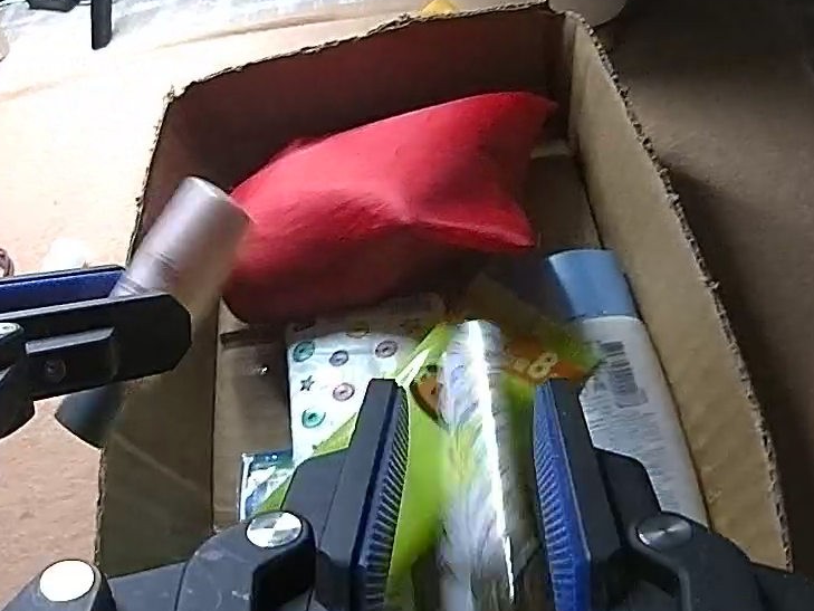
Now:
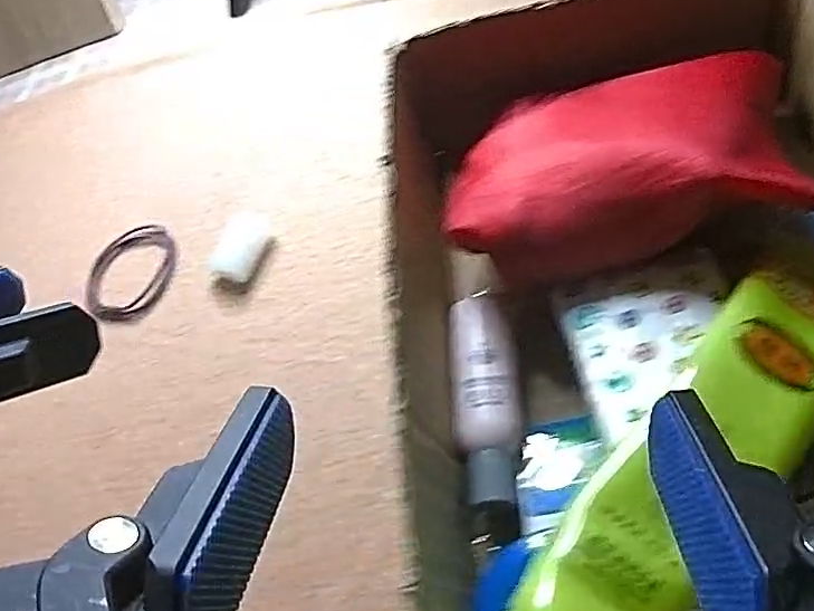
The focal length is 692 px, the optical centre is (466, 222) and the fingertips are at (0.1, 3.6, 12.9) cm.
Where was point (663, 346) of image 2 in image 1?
[361, 387]
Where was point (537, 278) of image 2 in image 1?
[266, 314]
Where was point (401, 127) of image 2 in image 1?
[161, 168]
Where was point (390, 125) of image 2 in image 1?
[150, 166]
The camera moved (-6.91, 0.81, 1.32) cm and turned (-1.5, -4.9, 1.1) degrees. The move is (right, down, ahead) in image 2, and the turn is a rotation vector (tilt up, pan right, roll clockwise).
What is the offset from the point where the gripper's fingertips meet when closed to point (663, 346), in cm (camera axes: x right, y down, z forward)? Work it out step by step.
Match in image 1: (361, 387)
Lens distortion: small
Without the rotation = (361, 387) rotated by (1.5, 4.9, -1.1) degrees = (424, 368)
Disparity in x = 424 - 663 = -239 px
Pixels from centre = 424 - 466 = -42 px
Depth = (focal length × move right - pixels from centre × move ahead) / disparity = (692 × (-6.91) - (-42) × 1.32) / (-239) = (-4781.72 - (-55.44)) / (-239) = -4726.28 / (-239) = 19.8 cm
Right of the camera ≈ 5.8 cm
Down from the camera ≈ 3.7 cm
From the fingertips = (right, down, depth) - fingertips = (5.8, 3.7, 19.8) - (0.1, 3.6, 12.9) = (5.7, 0.1, 6.9) cm
Between the fingers? no
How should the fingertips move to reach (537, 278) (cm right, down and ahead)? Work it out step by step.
Match in image 1: (266, 314)
Lens distortion: small
Without the rotation = (266, 314) rotated by (1.5, 4.9, -1.1) degrees = (331, 297)
Disparity in x = 331 - 537 = -206 px
Pixels from centre = 331 - 466 = -135 px
Depth = (focal length × move right - pixels from centre × move ahead) / disparity = (692 × (-6.91) - (-135) × 1.32) / (-206) = (-4781.72 - (-178.2)) / (-206) = -4603.52 / (-206) = 22.3 cm
Right of the camera = (x - centre x) × depth / focal length = (537 - 466) × 22.3 / 692 = 2.3 cm
Down from the camera = (y - centre y) × depth / focal length = (278 - 222) × 22.3 / 692 = 1.8 cm
From the fingertips = (right, down, depth) - fingertips = (2.3, 1.8, 22.3) - (0.1, 3.6, 12.9) = (2.2, -1.8, 9.4) cm
Between the fingers? no
